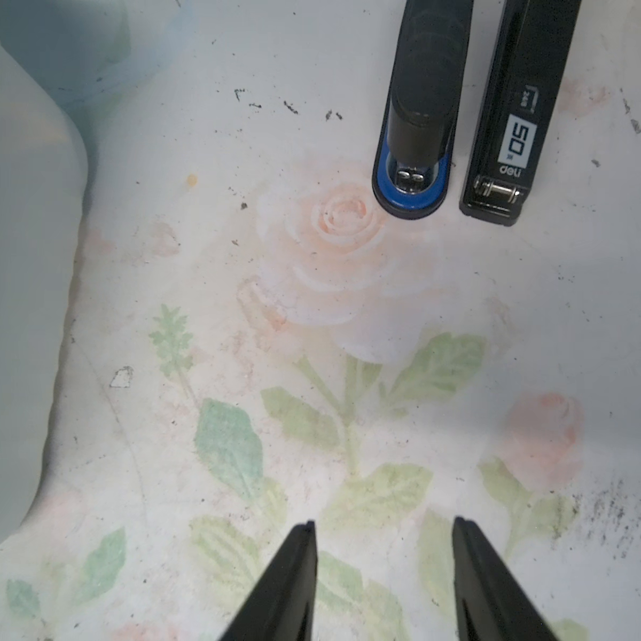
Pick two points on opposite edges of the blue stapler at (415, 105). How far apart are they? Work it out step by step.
True span ≈ 2.9 cm
Edge pixels: (387, 101), (458, 112)
Span in the image = √((458 − 387)² + (112 − 101)²) = 72 px
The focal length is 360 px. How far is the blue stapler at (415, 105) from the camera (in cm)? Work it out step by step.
Depth = focal length × true span ÷ span in the image = 360 × 2.9 ÷ 72 = 14.5 cm
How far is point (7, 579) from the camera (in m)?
0.177
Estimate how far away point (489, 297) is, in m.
0.195
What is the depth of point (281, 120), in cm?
20.7
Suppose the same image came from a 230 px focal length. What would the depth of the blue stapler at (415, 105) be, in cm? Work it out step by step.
Depth = focal length × true span ÷ span in the image = 230 × 2.9 ÷ 72 = 9.3 cm
